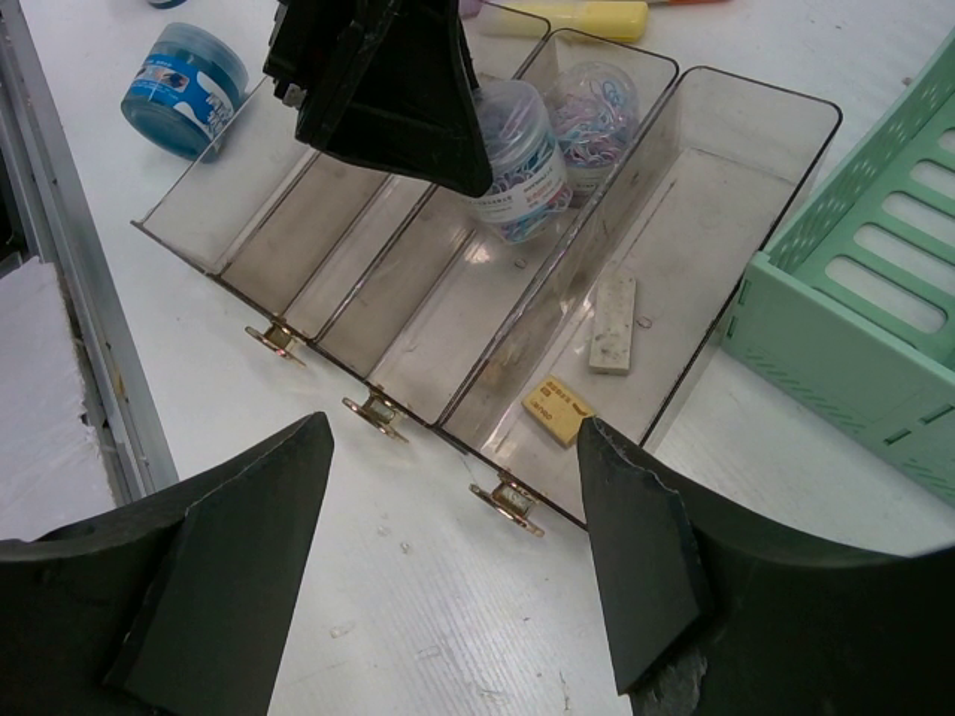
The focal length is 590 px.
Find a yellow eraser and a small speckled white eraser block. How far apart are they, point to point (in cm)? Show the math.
Yellow eraser: at (558, 409), depth ≈ 29.5 cm
Small speckled white eraser block: at (612, 342), depth ≈ 30.2 cm
Offset in the image plane ≈ 4.5 cm
Depth offset = 30.2 - 29.5 = 0.7 cm
Total distance = sqrt(offset in the image plane^2 + depth offset^2) = sqrt(4.5^2 + 0.7^2) = 4.6 cm
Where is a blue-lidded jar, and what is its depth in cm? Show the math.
Pixel: (187, 90)
Edge pixels: (154, 142), (219, 41)
Apparent size = sqrt((219 - 154)^2 + (142 - 41)^2) = 120 px
True size ≈ 8.7 cm
Distance = focal length * true size / apparent size = 590 * 8.7 / 120 = 42.8 cm
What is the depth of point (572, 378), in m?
0.313
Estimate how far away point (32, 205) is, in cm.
49.1
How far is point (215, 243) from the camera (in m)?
0.398
